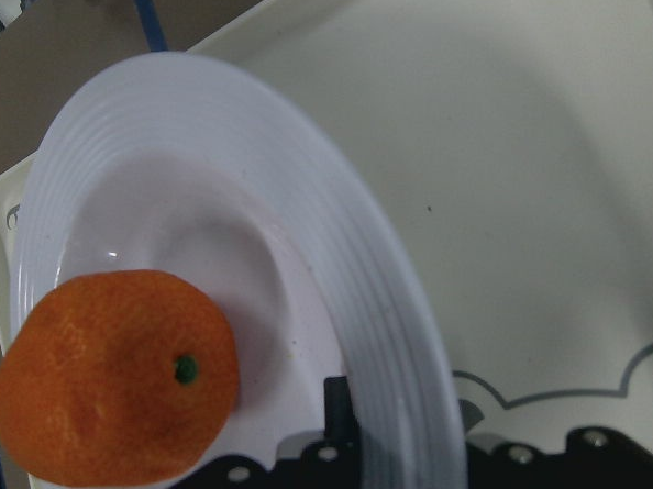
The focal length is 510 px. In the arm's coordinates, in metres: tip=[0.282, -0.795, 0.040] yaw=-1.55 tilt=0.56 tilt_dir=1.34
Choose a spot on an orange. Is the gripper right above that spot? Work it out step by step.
Orange: pixel (118, 379)
Going straight down, the gripper lands at: (404, 378)
Gap right in the image ~ -0.100 m
Gap up in the image ~ 0.000 m
Image right, in the arm's axes = (cos(yaw), sin(yaw)) = (cos(-1.55), sin(-1.55)) = (0.021, -1.000)
Image up, in the arm's axes = (-sin(yaw), cos(yaw)) = (1.000, 0.021)
Move = gap right * image right + gap up * image up = -0.100 * (0.021, -1.000) + 0.000 * (1.000, 0.021) = (-0.002, 0.100) m
New position = tip + move = (0.282, -0.795) + (-0.002, 0.100) = (0.280, -0.695) m
Length of the move = sqrt((-0.002)**2 + 0.100**2) = 0.100 m
Lined up (within 0.02 m)? 0.100 >= 0.02, so no
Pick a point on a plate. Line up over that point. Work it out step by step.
Plate: pixel (177, 167)
Going straight down, the gripper lands at: (404, 378)
Gap right in the image ~ -0.073 m
Gap up in the image ~ 0.083 m
Image right, in the arm's axes = (cos(yaw), sin(yaw)) = (cos(-1.55), sin(-1.55)) = (0.021, -1.000)
Image up, in the arm's axes = (-sin(yaw), cos(yaw)) = (1.000, 0.021)
Move = gap right * image right + gap up * image up = -0.073 * (0.021, -1.000) + 0.083 * (1.000, 0.021) = (0.081, 0.075) m
New position = tip + move = (0.282, -0.795) + (0.081, 0.075) = (0.363, -0.720) m
Length of the move = sqrt(0.081**2 + 0.075**2) = 0.110 m
Lined up to begin with (within 0.02 m)? 0.110 >= 0.02, so no
